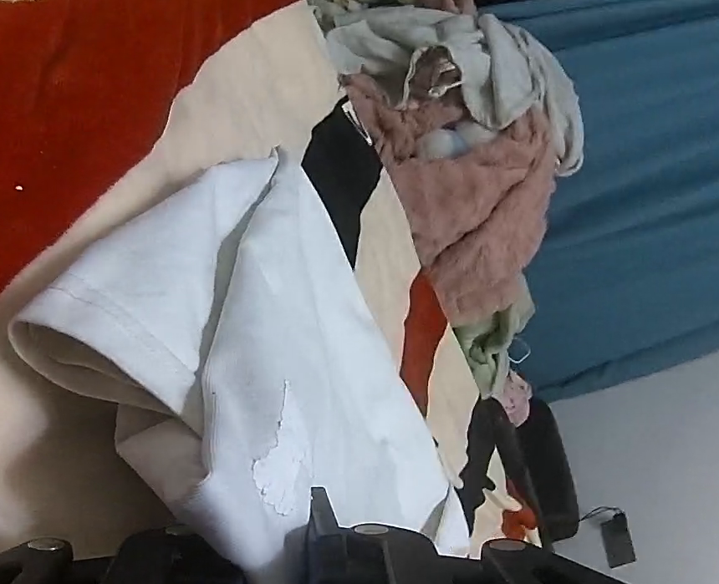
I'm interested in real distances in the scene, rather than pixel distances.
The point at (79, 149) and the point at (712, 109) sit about 201 cm from each other.
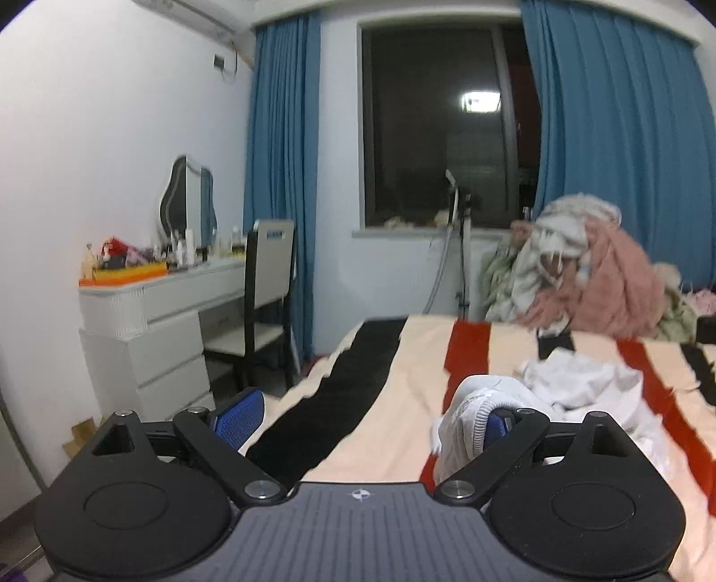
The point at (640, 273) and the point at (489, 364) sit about 102 cm from each other.
